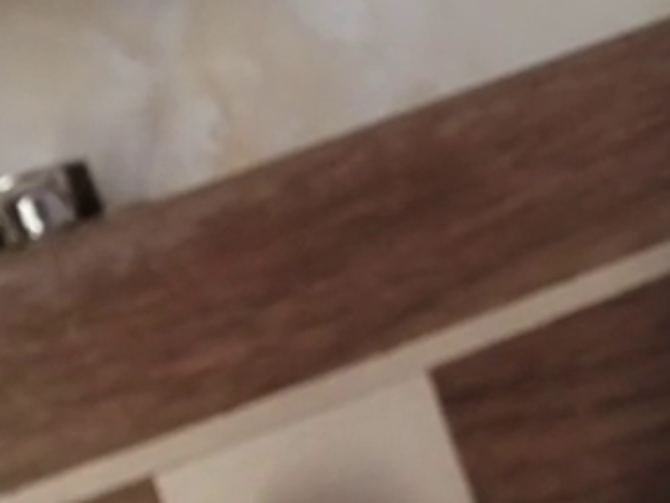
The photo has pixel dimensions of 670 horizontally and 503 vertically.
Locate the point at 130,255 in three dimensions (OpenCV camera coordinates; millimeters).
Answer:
(-21, 0, 121)

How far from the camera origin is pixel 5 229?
12.7cm

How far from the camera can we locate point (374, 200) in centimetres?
12.5

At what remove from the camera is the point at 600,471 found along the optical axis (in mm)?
130

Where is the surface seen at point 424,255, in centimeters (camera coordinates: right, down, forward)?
(0.9, 0.0, 12.6)

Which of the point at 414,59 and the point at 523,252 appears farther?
the point at 414,59

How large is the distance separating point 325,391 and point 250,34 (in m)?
0.048

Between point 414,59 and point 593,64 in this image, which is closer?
point 593,64

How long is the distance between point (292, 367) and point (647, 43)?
5.3 centimetres

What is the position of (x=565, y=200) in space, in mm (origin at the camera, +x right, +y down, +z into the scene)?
(25, -5, 129)

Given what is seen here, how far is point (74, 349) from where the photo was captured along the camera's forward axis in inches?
4.74

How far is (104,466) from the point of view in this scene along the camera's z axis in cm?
12.1

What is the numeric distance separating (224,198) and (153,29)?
33 mm

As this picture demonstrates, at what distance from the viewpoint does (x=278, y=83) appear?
5.81 inches

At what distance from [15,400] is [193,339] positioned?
0.019 meters

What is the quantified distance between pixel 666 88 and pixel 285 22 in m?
0.047

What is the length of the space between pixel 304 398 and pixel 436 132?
0.031 metres

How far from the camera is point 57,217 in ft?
0.416

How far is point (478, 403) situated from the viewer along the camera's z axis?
127mm

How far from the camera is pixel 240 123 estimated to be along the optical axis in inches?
5.78
